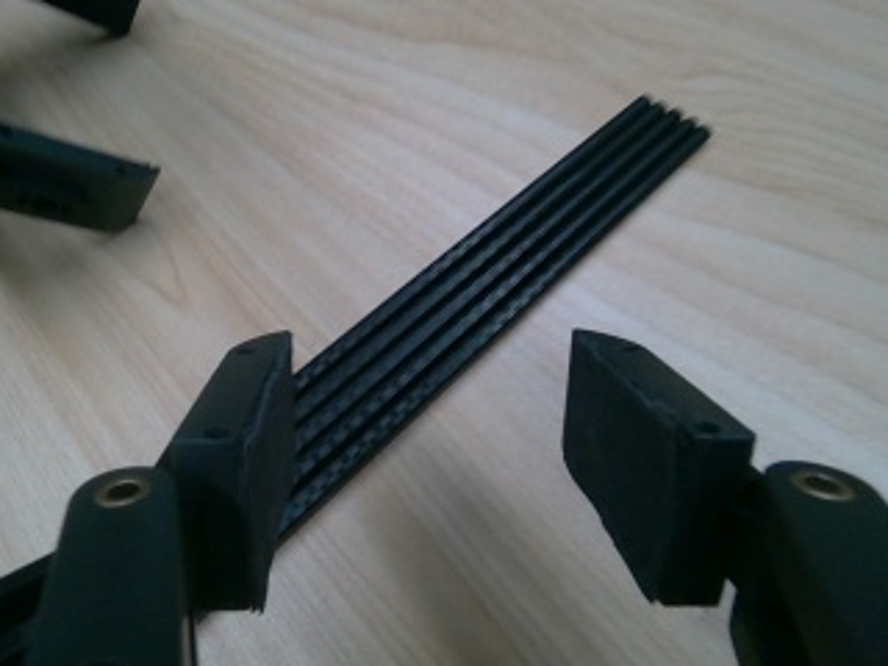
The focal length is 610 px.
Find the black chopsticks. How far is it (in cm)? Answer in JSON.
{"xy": [487, 295], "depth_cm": 15.1}
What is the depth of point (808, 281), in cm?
14.2
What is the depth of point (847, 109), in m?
0.164
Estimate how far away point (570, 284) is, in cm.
15.1
